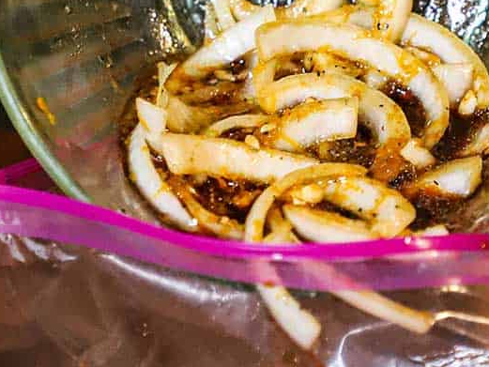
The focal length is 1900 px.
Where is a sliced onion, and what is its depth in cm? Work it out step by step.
Pixel: (363, 56)
Opposite edges: (263, 25), (446, 100)
Size in the image = sqrt((446 - 263)**2 + (100 - 25)**2) = 198 px
Real size ~ 6.4 cm
Distance = focal length * real size / size in the image = 1900 * 6.4 / 198 = 61.4 cm
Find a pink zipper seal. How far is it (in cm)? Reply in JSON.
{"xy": [370, 261], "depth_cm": 54.5}
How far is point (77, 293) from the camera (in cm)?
57.8
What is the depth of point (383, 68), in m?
0.614
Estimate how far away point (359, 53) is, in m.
0.614
